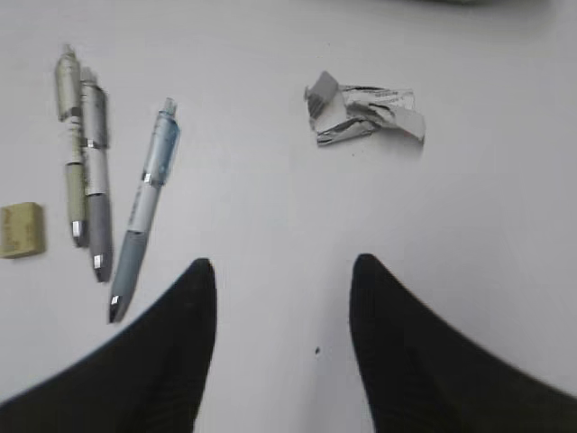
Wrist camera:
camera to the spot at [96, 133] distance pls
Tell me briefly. That's 11.0 inches.
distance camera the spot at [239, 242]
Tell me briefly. About 10.7 inches.
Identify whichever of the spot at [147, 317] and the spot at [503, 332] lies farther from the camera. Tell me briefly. The spot at [503, 332] is the more distant one.
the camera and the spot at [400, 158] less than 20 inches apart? yes
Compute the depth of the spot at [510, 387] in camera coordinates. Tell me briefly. It's 2.6 inches away.
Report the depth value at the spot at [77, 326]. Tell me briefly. 10.2 inches from the camera.
